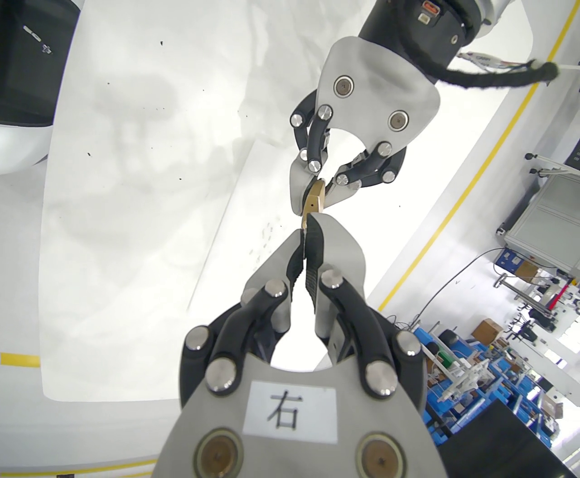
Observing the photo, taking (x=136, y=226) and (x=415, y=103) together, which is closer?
(x=415, y=103)

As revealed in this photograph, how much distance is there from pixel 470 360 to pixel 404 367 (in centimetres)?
474.7

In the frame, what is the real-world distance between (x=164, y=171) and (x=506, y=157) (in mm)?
2740

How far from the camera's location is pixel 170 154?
0.789ft

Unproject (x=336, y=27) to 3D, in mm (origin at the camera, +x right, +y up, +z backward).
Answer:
(46, 231, -241)

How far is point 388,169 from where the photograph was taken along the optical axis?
0.486 ft

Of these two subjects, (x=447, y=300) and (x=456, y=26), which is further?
(x=447, y=300)

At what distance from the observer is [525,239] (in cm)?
242.5

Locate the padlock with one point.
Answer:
(314,201)

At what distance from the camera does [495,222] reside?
2434 millimetres

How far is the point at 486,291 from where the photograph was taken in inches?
138.15

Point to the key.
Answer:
[305,222]

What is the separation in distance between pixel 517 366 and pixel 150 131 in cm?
760.9

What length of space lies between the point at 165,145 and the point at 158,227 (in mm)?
105

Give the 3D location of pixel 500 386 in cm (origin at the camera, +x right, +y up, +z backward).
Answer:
(370.1, -292.1, -360.0)

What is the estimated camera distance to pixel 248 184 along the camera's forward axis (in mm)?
288

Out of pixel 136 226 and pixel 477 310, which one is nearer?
pixel 136 226

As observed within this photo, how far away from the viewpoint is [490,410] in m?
1.413

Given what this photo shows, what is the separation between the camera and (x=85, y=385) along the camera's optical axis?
1.124ft
